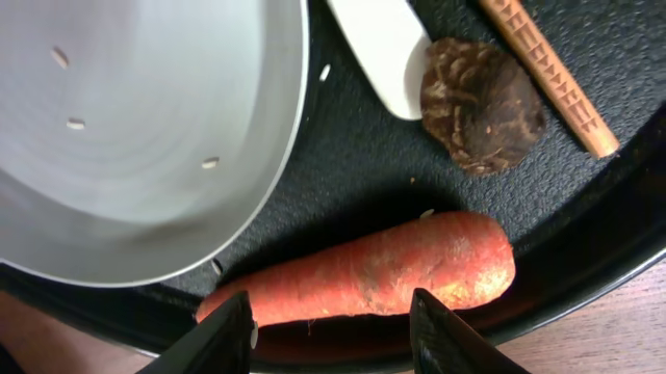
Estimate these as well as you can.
**I need to line up with the grey plate at <135, 135>. How far sideways? Tell me briefly.**
7.8 cm left, approximately.

**Does the TCP fall short of the round black tray at <364, 166> after 6 cm along its heading? (Y/N)**
N

**Let me know the depth of the grey plate at <135, 135>. Tell me briefly.**
I'd estimate 13.4 cm.

**Depth reading at the orange carrot at <364, 270>? Tell me briefly.**
Maybe 11.5 cm.

**gripper to the chopstick at <546, 73> move?? left right up down fwd back
Tell me briefly.**
The move is 6.7 cm right, 5.8 cm up and 3.9 cm forward.

